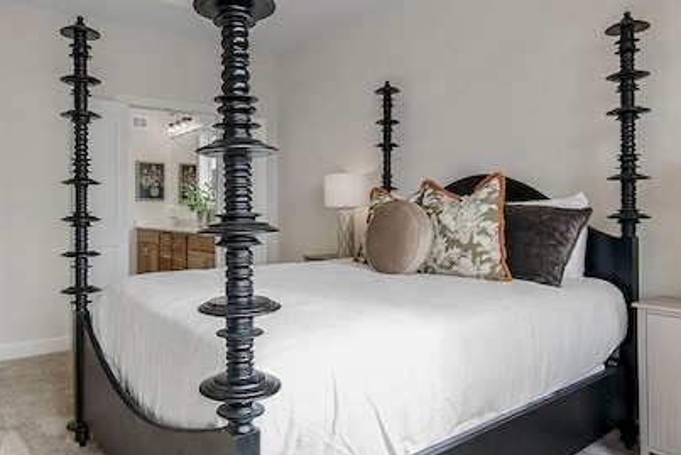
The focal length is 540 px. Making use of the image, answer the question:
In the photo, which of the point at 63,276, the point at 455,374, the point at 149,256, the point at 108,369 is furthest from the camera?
the point at 149,256

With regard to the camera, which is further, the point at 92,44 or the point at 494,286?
the point at 92,44

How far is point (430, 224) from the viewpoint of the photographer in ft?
9.04

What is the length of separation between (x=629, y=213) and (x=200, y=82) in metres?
3.46

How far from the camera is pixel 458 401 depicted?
5.70ft

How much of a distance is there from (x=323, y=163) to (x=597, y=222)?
2.32 m

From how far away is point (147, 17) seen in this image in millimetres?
3968

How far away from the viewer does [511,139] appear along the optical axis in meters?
3.25

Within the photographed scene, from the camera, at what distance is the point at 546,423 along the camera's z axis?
2109 millimetres

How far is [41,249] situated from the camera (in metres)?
3.84

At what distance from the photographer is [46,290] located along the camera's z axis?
3.87 m

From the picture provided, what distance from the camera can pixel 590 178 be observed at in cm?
294

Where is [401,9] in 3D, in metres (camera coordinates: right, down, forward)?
(0.43, -1.58, 3.83)

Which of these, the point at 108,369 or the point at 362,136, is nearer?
the point at 108,369

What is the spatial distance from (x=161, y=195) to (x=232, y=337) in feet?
20.1

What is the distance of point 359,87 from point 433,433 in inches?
122

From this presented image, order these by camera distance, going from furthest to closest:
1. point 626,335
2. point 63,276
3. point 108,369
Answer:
point 63,276, point 626,335, point 108,369

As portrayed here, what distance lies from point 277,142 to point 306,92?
610 mm

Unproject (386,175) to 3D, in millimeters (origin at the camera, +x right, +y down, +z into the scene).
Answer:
(316, -385, 3914)

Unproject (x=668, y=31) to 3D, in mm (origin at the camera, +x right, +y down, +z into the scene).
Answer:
(1514, -922, 2619)

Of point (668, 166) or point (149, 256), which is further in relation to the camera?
point (149, 256)

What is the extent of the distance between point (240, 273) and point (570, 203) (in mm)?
2080

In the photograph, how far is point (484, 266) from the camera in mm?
2564
